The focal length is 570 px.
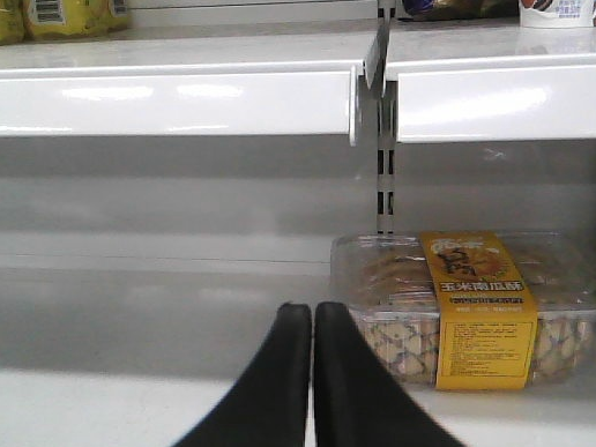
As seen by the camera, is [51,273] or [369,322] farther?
[51,273]

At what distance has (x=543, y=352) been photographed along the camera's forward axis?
1.486 ft

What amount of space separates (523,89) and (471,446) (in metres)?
0.304

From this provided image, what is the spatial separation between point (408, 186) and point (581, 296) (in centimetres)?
22.9

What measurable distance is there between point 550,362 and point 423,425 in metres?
0.439

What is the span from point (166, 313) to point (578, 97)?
512 mm

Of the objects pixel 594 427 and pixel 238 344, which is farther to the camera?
pixel 238 344

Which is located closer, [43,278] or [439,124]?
[439,124]

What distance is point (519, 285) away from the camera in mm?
456

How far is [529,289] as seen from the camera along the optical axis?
1.499 ft

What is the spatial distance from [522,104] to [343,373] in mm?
172

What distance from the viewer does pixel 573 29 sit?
0.326 metres

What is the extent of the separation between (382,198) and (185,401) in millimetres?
299

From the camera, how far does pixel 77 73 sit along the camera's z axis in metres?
0.283

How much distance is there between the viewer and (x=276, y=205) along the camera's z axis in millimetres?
669

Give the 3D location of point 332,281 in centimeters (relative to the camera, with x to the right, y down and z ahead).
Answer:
(3.0, 5.1, 50.7)

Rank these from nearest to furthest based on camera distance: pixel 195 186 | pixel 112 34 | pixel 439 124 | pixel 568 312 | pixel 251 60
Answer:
1. pixel 439 124
2. pixel 251 60
3. pixel 568 312
4. pixel 112 34
5. pixel 195 186

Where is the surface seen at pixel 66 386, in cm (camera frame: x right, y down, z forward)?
(-20.9, 14.7, 53.3)

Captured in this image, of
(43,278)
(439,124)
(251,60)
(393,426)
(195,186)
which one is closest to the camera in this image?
(393,426)

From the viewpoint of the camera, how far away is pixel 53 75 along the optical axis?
0.936 ft

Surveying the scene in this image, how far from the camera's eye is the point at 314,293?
25.81 inches

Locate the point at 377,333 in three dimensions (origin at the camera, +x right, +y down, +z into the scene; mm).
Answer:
(65, 90, 470)

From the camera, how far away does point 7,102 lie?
286 mm
